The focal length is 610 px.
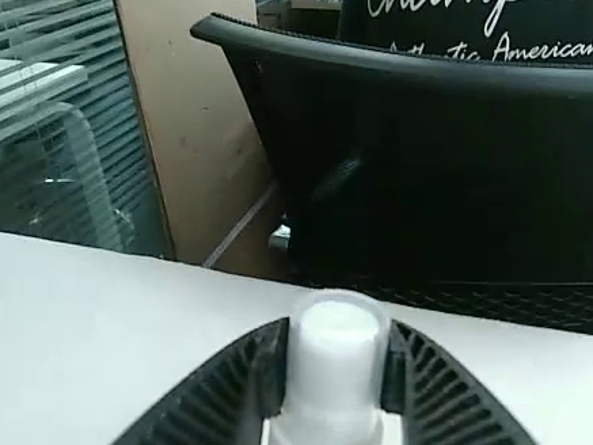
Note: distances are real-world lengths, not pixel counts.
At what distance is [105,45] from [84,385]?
36.04 inches

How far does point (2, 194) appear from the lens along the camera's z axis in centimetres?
104.5

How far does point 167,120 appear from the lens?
1160 millimetres

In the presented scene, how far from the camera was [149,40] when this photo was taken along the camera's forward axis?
1.079m

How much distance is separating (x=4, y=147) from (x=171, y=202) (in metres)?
0.298

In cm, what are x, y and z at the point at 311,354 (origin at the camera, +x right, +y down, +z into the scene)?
(0.3, 2.8, 12.9)

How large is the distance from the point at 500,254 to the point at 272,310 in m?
0.219

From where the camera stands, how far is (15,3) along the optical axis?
3.393 ft

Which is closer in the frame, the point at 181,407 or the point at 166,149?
the point at 181,407

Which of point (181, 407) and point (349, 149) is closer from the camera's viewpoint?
point (181, 407)

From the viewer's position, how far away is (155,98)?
3.666 feet

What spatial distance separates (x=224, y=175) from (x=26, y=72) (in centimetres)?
43.6

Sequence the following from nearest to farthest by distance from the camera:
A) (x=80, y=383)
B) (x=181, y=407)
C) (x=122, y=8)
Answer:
1. (x=181, y=407)
2. (x=80, y=383)
3. (x=122, y=8)

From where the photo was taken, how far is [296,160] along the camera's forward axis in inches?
23.18

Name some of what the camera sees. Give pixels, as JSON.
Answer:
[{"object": "black mesh chair", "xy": [512, 171]}]

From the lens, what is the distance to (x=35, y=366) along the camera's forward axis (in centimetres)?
44.6

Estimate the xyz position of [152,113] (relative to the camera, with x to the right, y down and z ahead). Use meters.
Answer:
(-0.252, -0.191, 1.117)

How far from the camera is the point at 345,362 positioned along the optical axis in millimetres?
128
